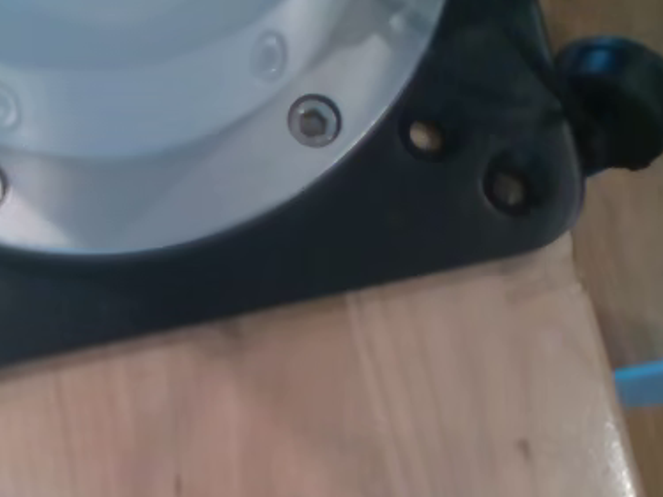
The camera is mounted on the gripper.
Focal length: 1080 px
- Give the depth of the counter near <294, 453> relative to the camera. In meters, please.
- 0.182 meters
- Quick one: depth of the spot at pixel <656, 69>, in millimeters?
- 195 millimeters
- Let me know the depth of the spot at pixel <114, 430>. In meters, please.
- 0.178 meters
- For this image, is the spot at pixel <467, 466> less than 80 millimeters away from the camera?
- No
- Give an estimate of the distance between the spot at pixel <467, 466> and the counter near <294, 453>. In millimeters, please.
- 30 millimeters
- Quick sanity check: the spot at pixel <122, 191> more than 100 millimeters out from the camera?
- Yes
